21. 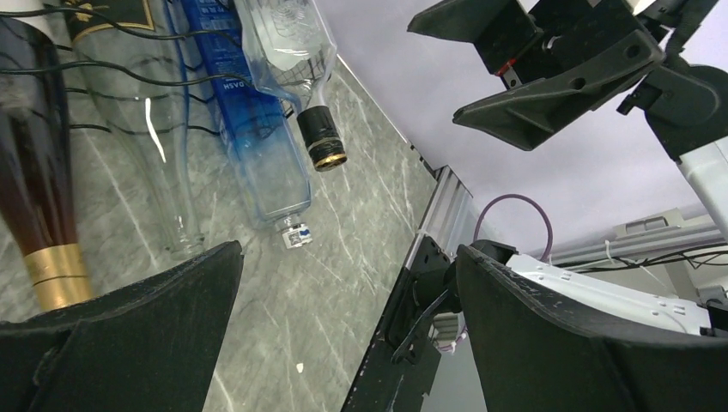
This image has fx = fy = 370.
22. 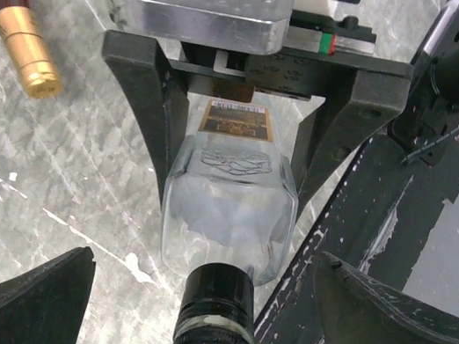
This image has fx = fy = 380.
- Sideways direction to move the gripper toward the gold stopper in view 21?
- left
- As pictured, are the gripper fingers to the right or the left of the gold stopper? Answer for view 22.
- right
